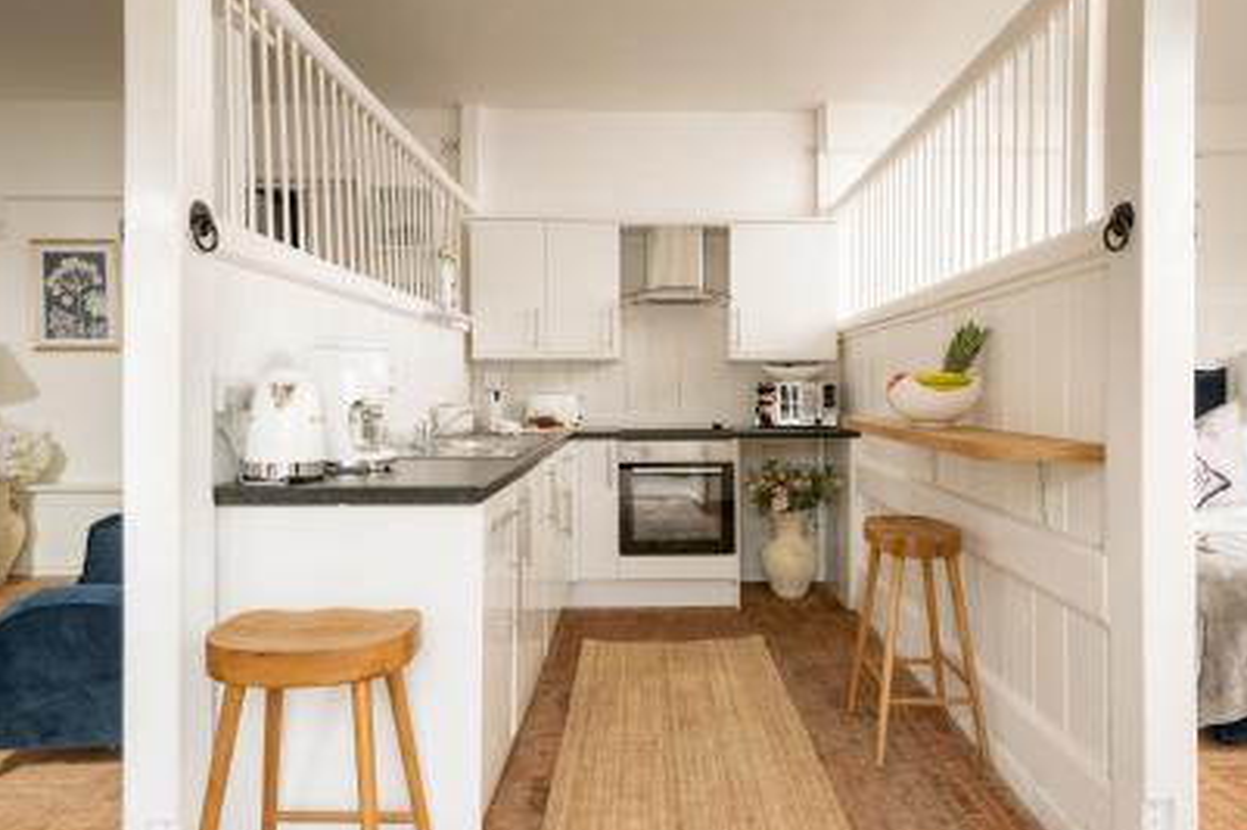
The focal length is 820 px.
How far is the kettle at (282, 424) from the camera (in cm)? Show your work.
Edge pixels: (282, 369), (282, 481)
True size ≈ 26.4 cm
Apparent size = 481 - 369 = 112 px
Distance from the camera = focal length · true size / apparent size = 820 · 26.4 / 112 = 193.3 cm
